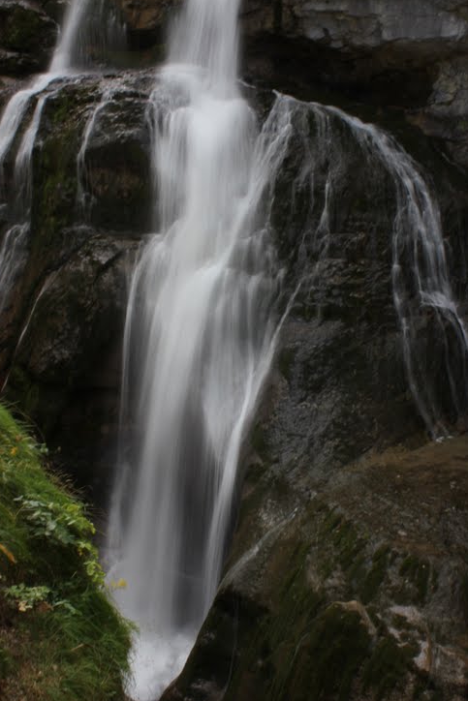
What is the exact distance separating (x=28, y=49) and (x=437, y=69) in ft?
20.9

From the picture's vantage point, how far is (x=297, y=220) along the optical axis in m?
8.57

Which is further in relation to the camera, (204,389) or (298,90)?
(298,90)

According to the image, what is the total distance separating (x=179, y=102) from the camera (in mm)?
10114

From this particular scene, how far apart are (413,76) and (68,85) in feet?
16.7

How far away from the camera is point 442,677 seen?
4.52 metres

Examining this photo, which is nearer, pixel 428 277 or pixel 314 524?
pixel 314 524

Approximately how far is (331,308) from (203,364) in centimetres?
143

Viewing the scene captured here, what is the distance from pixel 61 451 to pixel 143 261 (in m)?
2.24

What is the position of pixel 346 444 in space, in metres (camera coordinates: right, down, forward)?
(1.00, 0.84, 6.77)

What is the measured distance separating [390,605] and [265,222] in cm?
488

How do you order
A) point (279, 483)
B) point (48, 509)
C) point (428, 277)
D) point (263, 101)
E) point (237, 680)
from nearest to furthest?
1. point (48, 509)
2. point (237, 680)
3. point (279, 483)
4. point (428, 277)
5. point (263, 101)

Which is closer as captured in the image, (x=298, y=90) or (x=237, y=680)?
(x=237, y=680)

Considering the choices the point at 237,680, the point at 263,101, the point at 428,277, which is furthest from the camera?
the point at 263,101

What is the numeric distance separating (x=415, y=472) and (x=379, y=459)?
19.1 inches

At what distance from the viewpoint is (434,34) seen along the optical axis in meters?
10.7

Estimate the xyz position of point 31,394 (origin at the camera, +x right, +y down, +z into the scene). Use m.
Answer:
(-2.15, 0.47, 8.10)

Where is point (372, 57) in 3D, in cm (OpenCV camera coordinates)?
(207, -439, 1131)

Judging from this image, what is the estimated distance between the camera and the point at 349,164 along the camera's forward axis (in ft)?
30.0

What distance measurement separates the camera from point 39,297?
8.44 metres

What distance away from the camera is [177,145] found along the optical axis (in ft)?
31.0

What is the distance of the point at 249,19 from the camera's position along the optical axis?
1177 centimetres

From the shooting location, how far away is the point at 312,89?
1201 centimetres
